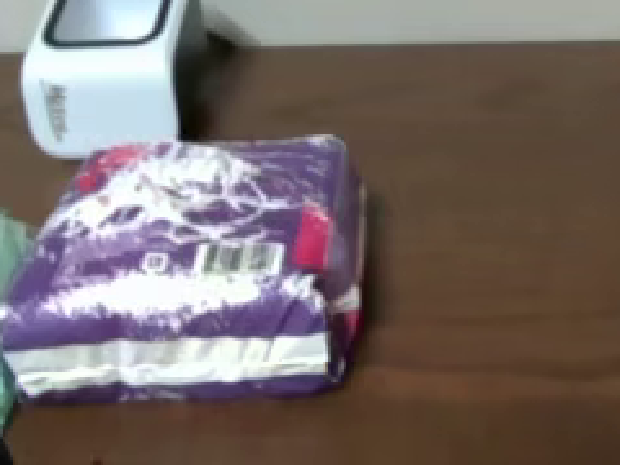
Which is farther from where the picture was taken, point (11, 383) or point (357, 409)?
point (11, 383)

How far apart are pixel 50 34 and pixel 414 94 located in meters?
0.223

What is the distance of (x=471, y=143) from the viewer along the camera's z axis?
1.582 feet

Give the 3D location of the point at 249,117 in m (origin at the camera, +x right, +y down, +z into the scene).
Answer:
(-0.036, -0.073, 0.537)

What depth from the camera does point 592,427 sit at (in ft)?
0.994

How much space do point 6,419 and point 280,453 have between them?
0.112 metres

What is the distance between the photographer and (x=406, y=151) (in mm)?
482

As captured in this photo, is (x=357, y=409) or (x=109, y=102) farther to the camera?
(x=109, y=102)

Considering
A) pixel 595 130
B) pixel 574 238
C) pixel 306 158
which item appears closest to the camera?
pixel 306 158

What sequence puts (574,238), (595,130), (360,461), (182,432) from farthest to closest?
(595,130), (574,238), (182,432), (360,461)

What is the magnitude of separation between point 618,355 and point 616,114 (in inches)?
8.22

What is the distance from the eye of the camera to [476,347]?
34.6 cm

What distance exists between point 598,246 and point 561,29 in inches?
9.84

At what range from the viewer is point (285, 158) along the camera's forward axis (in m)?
0.366

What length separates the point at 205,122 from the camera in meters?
0.536

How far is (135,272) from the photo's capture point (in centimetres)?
31.9

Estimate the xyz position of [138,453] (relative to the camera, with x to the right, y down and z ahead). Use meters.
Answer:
(-0.062, 0.081, 0.326)

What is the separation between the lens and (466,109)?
516 mm

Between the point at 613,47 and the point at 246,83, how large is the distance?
258mm

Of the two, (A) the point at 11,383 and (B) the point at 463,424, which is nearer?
(B) the point at 463,424

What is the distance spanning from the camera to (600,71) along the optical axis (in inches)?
21.25

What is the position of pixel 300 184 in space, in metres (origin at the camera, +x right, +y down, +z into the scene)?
(-0.002, -0.020, 0.352)

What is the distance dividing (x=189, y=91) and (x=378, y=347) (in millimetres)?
248
